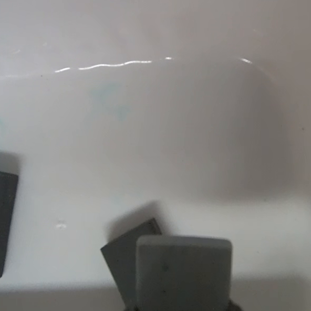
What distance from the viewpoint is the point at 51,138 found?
0.17 metres

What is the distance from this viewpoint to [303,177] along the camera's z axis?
14.7 centimetres

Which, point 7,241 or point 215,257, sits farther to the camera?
point 7,241

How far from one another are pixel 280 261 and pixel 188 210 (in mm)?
43

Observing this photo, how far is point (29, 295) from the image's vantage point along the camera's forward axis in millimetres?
172

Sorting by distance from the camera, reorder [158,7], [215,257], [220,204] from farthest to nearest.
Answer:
1. [220,204]
2. [158,7]
3. [215,257]

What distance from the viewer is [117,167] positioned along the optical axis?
0.534ft

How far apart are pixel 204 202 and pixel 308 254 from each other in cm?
4.7

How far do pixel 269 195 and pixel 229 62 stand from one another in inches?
2.20

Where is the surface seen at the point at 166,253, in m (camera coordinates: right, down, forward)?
(0.003, 0.024, 0.095)

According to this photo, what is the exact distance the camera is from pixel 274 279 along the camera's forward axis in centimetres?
15.1

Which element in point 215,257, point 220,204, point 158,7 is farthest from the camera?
point 220,204

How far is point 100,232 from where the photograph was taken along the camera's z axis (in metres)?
0.17

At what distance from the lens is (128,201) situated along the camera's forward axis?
16.2 centimetres

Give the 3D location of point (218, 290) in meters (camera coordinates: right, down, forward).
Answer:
(0.016, 0.031, 0.092)

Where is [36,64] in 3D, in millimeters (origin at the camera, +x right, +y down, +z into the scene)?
(-53, -39, 160)

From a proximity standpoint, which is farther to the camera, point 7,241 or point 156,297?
point 7,241

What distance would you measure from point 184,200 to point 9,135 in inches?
3.45

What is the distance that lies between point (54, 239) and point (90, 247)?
17 millimetres

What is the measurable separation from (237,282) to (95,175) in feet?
0.25

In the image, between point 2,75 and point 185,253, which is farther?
point 2,75

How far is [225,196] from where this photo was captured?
0.505 feet

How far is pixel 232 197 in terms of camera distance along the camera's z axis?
15.3cm
